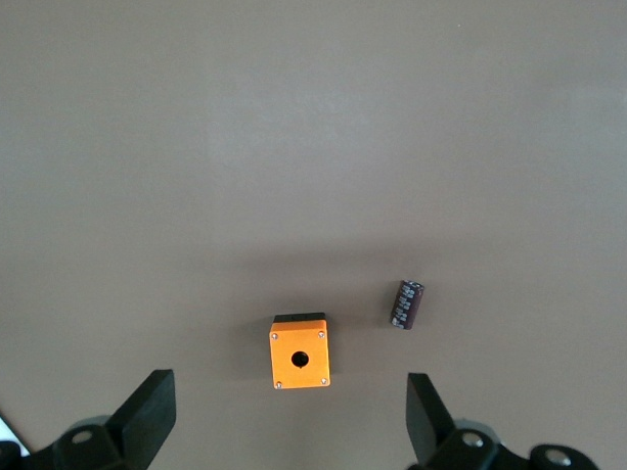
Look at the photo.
(1) Estimate how far from the lens point 615,20 is. No need to be exact. Write numbers in words.
Solution: Forty-nine centimetres
(2) How far is point 233,323 from me, looking through this camera? No need to be exact. Write numbers in words.
Solution: Fifty-five centimetres
(3) Is the orange cube at 300,351 less than 70 centimetres from the camera?
Solution: Yes
(4) the depth at the black block at 405,303? No need to be exact. Write numbers in words.
Solution: Fifty-two centimetres
(5) Does point 391,425 appear closer to the camera than point 500,31 in this picture?
Solution: No
(6) How far into the scene is point 431,180, counting from the camera? No need to be exact. Write numbers in words.
Solution: Fifty-two centimetres
